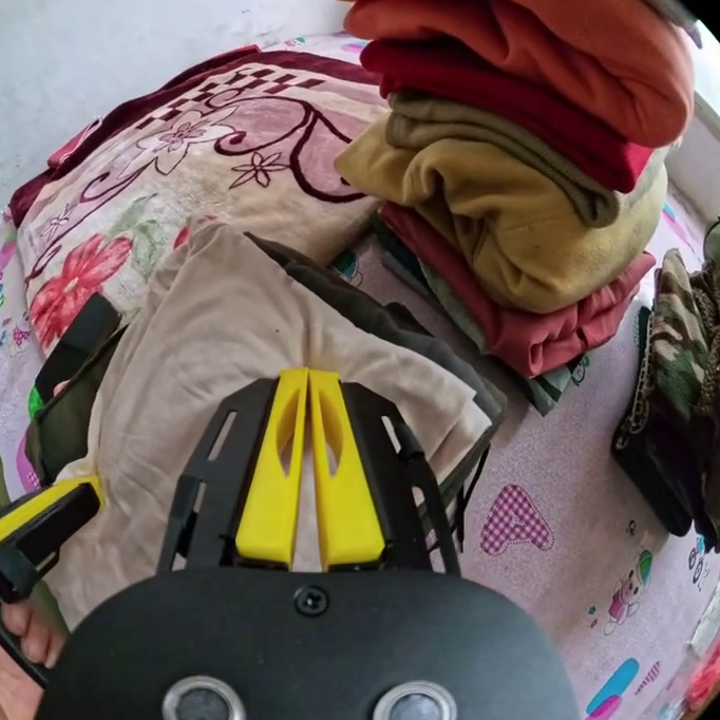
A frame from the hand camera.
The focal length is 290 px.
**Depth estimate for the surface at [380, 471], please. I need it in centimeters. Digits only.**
7.7

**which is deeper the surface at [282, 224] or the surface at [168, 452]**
surface at [282, 224]

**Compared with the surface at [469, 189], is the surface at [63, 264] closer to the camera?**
No

